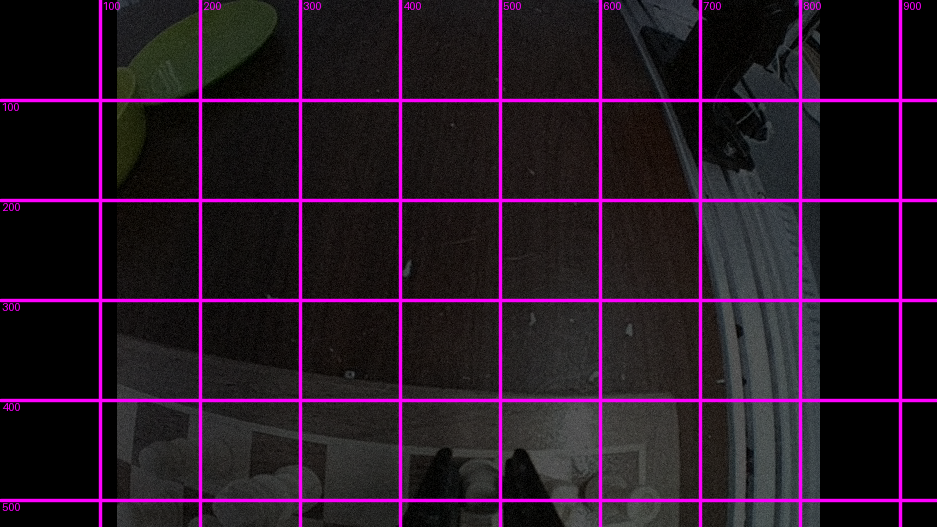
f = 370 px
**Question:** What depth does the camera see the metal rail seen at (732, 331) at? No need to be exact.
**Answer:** Estimated at 19 centimeters.

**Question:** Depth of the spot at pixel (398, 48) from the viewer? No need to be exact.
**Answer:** Somewhere near 25 centimeters.

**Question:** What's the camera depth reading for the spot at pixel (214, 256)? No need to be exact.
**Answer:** Maybe 16 centimeters.

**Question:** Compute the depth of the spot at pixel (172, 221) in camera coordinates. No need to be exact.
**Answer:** Approximately 16 centimeters.

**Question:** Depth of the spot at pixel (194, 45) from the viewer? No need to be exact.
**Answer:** 22 centimeters.

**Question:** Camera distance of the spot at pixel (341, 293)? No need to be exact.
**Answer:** The depth is 17 centimeters.

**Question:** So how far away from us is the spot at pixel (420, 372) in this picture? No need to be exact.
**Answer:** That's 16 centimeters.

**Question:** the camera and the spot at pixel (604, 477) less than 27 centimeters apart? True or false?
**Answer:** true

